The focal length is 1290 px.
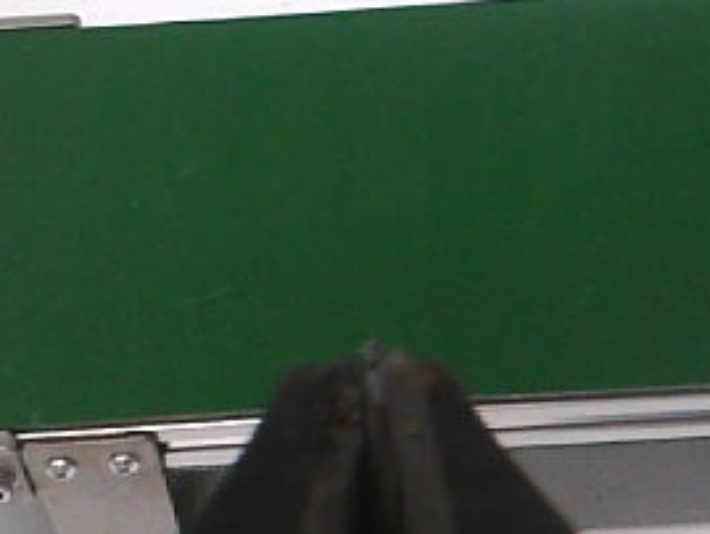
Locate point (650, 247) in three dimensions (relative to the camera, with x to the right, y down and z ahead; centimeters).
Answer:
(8.0, -0.5, 35.1)

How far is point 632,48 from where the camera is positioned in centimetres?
39.8

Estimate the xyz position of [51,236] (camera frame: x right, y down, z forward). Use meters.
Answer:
(-0.085, -0.009, 0.363)

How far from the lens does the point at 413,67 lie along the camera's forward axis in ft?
1.305

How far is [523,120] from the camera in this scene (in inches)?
15.04

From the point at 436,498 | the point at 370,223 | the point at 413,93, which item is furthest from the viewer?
the point at 413,93

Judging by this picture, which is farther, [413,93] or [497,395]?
[413,93]

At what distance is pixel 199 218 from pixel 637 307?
12.3cm

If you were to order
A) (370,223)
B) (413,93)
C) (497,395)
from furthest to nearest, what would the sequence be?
(413,93), (370,223), (497,395)

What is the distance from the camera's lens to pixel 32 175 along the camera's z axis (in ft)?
1.240

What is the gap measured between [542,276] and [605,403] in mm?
40

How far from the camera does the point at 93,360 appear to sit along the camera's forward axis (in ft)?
1.107

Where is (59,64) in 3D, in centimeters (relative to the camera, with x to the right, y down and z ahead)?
(-9.3, -6.4, 40.5)

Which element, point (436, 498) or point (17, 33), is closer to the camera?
point (436, 498)

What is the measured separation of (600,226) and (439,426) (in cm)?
26.6

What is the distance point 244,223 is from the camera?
0.364m

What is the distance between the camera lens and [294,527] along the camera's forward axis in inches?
3.42

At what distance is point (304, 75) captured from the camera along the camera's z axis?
398 millimetres

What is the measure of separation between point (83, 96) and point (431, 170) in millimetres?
112

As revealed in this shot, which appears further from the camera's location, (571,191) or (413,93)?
(413,93)

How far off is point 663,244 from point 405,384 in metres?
0.259

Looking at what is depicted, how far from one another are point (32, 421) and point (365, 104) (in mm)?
136

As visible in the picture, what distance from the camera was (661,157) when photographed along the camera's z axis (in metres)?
0.371
